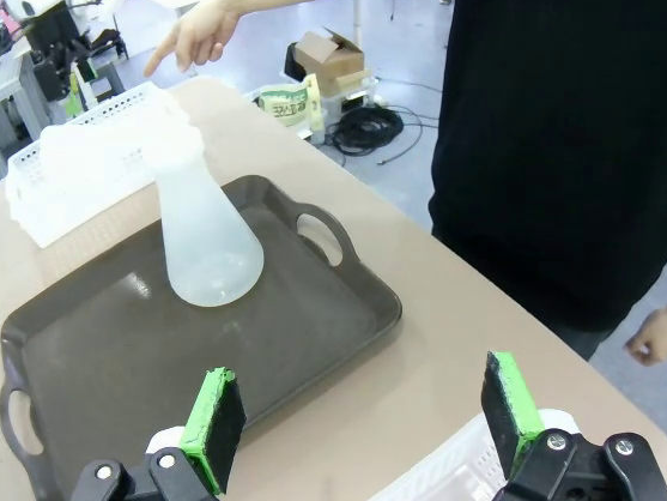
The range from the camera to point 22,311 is 42 centimeters.
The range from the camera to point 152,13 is 455 centimeters.
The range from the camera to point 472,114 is 45 centimeters.
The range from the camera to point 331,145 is 214 centimeters.
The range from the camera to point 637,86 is 29 centimeters.
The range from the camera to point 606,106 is 32 centimeters.
